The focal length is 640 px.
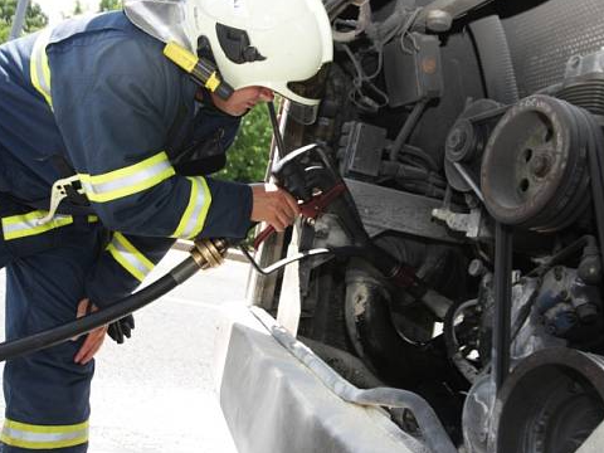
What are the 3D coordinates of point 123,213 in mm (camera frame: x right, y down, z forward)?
(-497, -37, 1762)

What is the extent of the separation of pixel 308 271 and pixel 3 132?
1.16 metres

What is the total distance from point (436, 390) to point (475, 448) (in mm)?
951

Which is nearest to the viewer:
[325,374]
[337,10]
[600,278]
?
[600,278]

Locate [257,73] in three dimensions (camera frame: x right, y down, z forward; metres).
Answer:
(-0.13, -0.45, 1.86)

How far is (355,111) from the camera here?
98.8 inches

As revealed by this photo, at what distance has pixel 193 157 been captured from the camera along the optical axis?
221 centimetres

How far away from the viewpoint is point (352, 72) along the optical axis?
2.48 metres

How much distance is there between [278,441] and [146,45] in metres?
1.14

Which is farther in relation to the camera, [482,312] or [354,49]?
[354,49]

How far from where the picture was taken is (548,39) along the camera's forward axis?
1.97 meters

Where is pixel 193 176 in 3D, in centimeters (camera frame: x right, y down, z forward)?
(-36, -16, 208)

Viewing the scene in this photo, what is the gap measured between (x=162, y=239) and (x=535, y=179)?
1313mm

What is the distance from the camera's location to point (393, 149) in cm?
237

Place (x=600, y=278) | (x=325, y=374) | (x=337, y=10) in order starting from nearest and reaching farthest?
(x=600, y=278) → (x=325, y=374) → (x=337, y=10)

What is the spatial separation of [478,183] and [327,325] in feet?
2.80

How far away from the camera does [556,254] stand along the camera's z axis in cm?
167

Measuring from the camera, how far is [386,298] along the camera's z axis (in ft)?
8.17

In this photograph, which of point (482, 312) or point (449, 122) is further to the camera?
point (449, 122)

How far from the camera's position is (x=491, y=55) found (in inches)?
84.9

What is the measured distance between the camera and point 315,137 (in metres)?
2.53

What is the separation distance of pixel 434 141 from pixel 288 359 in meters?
1.09

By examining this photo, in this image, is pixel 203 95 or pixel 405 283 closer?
pixel 203 95
